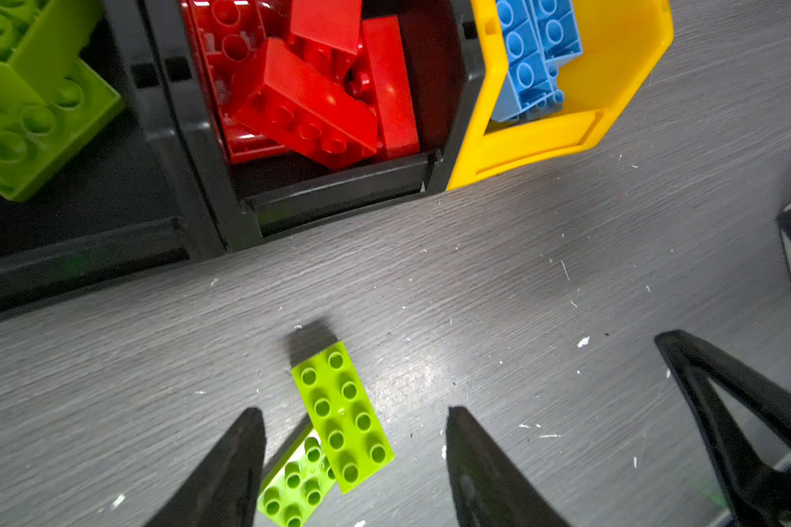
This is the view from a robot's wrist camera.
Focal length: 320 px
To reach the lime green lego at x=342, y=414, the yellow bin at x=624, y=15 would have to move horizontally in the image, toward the left.
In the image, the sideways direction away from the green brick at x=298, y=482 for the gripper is right.
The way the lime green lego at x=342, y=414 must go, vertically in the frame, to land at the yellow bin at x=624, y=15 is up.
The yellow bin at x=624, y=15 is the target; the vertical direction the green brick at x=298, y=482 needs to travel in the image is up.
